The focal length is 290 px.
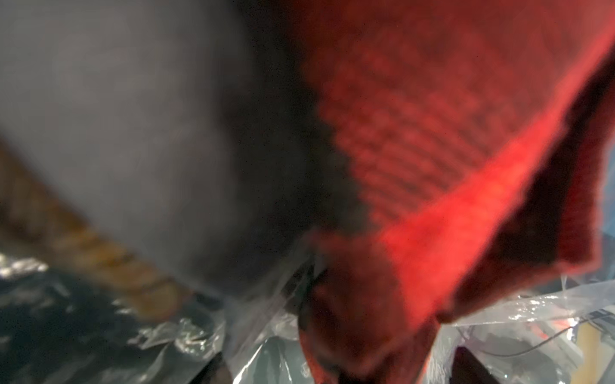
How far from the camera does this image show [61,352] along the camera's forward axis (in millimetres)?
75

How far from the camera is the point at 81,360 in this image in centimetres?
8.1

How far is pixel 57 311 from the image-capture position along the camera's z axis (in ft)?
0.229

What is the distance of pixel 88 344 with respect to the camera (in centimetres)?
8.0

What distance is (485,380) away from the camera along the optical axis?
76mm

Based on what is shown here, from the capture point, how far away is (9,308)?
0.195 feet
